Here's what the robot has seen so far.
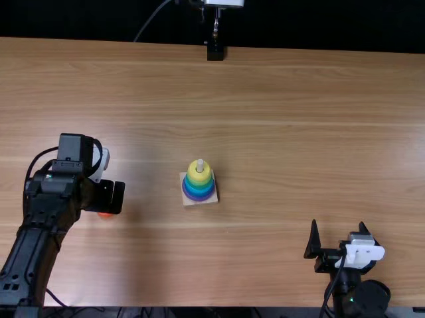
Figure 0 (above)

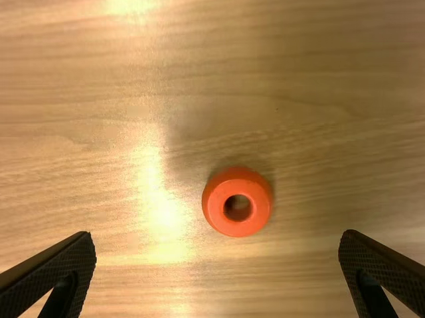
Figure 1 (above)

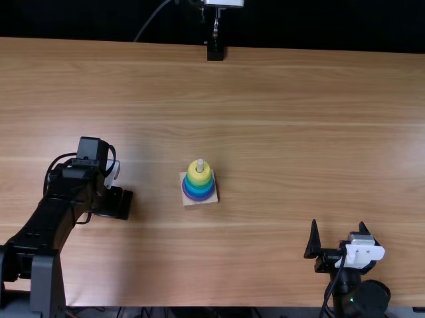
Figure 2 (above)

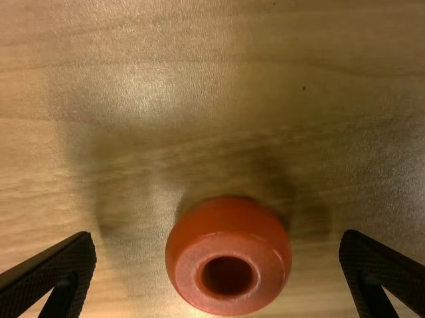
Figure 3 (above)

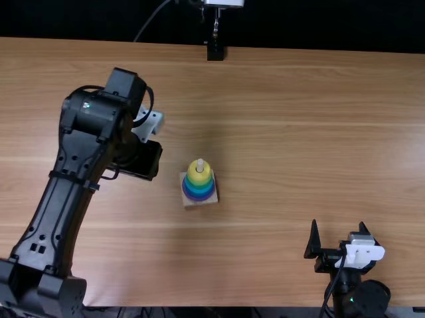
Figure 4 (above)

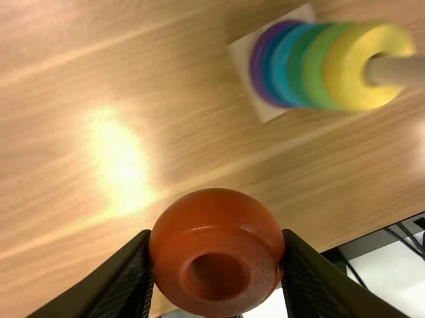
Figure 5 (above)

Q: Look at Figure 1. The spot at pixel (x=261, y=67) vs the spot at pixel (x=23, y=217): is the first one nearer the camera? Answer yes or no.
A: Yes.
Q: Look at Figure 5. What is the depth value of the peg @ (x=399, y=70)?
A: 4.9 inches.
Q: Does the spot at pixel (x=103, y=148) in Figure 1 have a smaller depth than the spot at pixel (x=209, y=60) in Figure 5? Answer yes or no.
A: Yes.
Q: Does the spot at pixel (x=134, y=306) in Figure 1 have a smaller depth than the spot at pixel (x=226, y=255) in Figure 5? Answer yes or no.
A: No.
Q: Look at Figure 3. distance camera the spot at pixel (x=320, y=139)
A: 3.4 inches.
